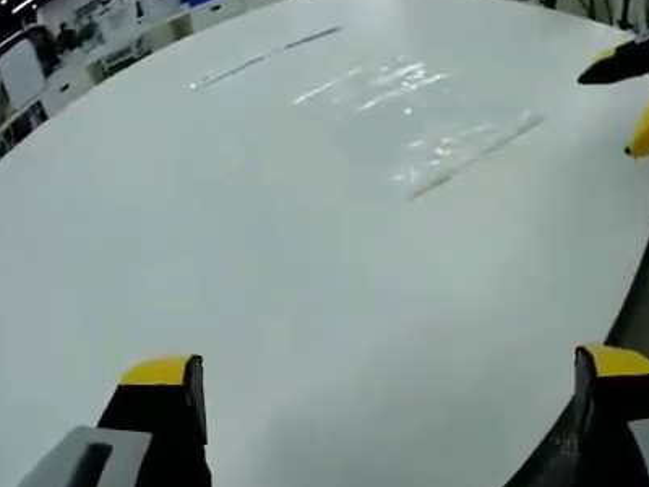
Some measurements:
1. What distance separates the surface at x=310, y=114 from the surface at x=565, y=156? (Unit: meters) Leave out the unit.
0.253
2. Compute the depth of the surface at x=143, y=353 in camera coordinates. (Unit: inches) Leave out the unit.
7.8
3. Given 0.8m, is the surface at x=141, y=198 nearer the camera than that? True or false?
True
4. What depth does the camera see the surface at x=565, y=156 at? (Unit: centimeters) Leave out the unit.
22.3
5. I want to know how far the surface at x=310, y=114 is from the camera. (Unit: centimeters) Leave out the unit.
34.6
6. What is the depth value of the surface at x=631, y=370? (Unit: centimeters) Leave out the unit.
6.4
